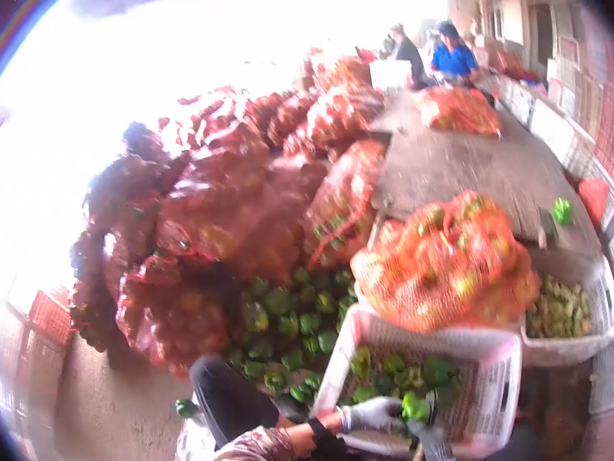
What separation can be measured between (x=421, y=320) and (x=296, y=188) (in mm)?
979

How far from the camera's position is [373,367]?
727 mm

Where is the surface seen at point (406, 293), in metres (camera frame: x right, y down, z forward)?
(0.216, 0.135, 0.469)

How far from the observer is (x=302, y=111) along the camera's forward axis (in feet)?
6.208

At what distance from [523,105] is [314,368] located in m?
1.948

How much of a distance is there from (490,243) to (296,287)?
74.8cm

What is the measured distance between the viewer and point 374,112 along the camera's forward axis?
1364 mm

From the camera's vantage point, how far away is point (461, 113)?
0.883 metres

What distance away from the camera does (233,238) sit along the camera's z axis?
38.18 inches

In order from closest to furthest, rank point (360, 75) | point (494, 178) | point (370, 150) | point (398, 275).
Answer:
point (398, 275)
point (494, 178)
point (370, 150)
point (360, 75)

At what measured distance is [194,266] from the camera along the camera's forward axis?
97.1cm

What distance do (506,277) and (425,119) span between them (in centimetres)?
92.8

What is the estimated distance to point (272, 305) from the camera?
0.930m

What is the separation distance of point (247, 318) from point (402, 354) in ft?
2.034

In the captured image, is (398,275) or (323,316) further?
(323,316)

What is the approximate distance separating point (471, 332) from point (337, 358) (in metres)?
0.388

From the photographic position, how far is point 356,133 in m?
1.399

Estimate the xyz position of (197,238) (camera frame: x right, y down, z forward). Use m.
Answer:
(-0.477, 0.025, 0.955)

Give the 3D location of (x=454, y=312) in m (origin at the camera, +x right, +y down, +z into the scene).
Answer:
(0.321, 0.172, 0.419)

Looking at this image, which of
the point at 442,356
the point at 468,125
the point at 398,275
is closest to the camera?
the point at 398,275

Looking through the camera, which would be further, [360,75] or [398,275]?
[360,75]

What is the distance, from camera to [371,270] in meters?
0.526
